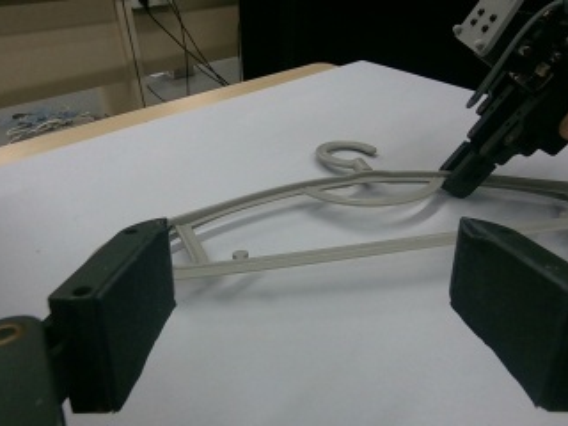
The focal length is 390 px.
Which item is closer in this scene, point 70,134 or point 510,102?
point 510,102

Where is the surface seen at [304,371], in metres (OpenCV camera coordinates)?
(0.011, 0.084, 0.203)

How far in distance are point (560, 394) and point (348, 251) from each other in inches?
7.49

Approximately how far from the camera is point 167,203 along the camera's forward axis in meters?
0.325

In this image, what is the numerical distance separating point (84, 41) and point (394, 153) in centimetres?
144.4

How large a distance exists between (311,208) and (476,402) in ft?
0.582

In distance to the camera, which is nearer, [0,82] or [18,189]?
[18,189]

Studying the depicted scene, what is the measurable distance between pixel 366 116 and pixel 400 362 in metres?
0.335

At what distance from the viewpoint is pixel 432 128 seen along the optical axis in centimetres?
44.5

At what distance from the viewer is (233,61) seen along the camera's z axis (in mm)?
1863

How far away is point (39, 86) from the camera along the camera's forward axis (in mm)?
1391

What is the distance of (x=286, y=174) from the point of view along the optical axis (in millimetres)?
362

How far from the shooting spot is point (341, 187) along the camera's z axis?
0.335 m

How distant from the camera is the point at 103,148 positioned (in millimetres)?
406

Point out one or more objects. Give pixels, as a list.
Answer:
- hanger [332, 190]

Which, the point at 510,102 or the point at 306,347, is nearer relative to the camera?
the point at 306,347

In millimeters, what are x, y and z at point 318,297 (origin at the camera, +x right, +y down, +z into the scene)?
(22, 53, 244)

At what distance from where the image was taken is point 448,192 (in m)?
0.338
